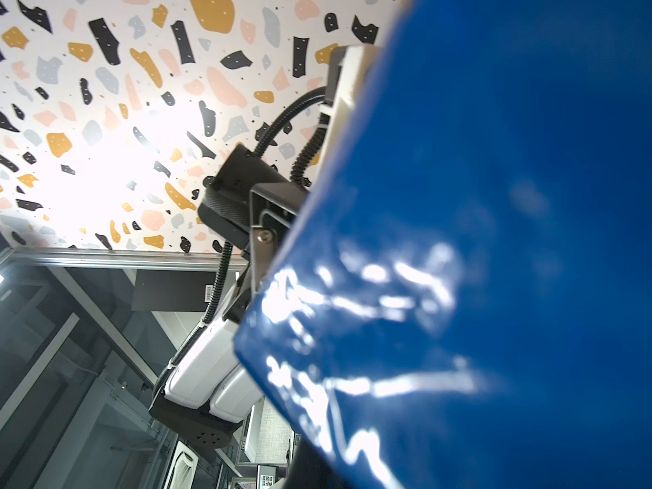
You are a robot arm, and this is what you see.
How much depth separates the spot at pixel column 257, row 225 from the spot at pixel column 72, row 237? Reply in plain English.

The spot at pixel column 72, row 237 sits 55.7 centimetres further back.

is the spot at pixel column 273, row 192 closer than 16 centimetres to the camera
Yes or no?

Yes

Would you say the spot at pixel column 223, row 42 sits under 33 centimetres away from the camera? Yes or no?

No

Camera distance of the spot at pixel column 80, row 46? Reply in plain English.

Its depth is about 44.1 centimetres.

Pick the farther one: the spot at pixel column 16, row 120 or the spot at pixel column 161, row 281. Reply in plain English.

Looks like the spot at pixel column 161, row 281.

